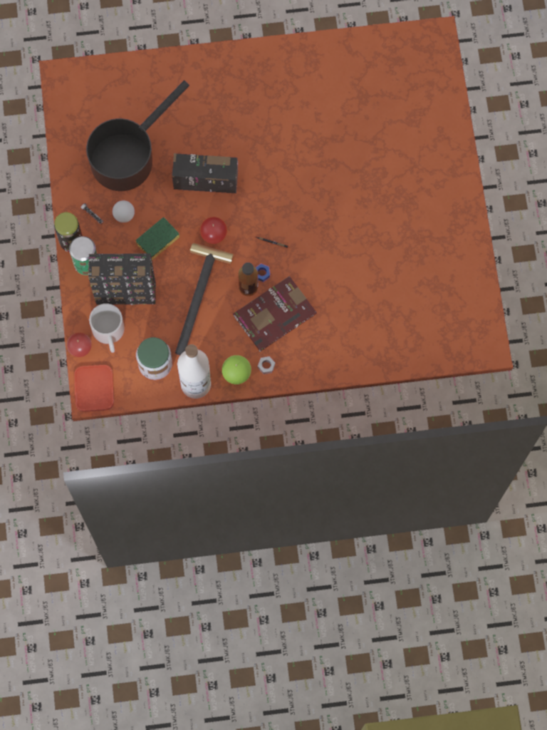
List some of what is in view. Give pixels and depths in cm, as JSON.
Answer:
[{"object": "bottle", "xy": [194, 372], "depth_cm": 433.0}, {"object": "can", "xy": [82, 253], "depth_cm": 450.5}]

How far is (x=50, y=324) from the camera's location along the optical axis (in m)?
5.553

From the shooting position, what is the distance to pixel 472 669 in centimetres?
526.0

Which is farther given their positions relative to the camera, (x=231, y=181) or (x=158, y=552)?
(x=158, y=552)

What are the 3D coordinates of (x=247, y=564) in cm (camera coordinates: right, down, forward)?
(-7.8, 60.3, 534.4)

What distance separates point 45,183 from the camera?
568.6 cm

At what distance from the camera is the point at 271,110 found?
4751 mm

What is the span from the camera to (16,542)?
535.9 centimetres

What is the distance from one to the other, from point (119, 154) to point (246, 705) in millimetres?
1680

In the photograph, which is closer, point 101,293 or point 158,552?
point 101,293

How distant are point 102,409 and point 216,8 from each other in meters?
1.893

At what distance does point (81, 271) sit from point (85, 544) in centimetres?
110.3

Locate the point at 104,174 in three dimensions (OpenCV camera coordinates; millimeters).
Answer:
(-448, -505, 4693)

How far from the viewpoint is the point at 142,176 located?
4.649m

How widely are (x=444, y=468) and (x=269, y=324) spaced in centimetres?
58.3

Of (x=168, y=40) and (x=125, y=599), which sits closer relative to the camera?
(x=125, y=599)

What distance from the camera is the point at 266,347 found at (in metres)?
4.565

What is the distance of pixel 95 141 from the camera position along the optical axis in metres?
4.685
